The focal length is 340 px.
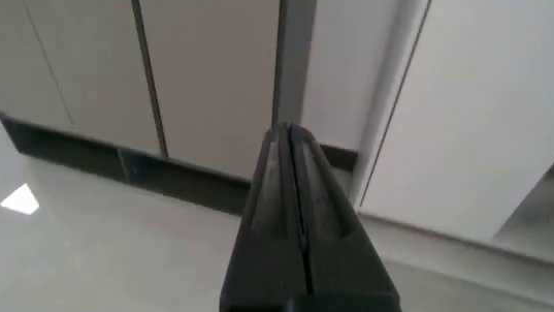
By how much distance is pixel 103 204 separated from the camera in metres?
0.661

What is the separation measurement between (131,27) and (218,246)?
386mm

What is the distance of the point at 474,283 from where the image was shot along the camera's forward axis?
0.591m

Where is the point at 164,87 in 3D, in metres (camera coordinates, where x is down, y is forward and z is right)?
(-0.103, 0.495, -0.168)

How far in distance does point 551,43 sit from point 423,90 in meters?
0.118

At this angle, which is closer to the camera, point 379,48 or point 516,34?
point 516,34

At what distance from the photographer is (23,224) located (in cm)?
62.8

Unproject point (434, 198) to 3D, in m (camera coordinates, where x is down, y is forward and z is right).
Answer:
(0.062, 0.504, 0.230)

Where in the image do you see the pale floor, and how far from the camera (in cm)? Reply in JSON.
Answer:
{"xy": [87, 258], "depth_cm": 58.6}

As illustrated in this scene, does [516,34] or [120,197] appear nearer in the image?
[516,34]

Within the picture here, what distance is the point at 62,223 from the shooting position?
2.070ft

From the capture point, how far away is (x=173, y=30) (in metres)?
0.425

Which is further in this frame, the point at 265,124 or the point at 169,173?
the point at 169,173

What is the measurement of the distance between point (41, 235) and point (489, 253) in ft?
2.661

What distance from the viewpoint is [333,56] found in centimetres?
62.3

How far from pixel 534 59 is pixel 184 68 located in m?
0.405

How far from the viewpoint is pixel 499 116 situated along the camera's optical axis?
15.48 inches

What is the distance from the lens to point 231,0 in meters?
0.380
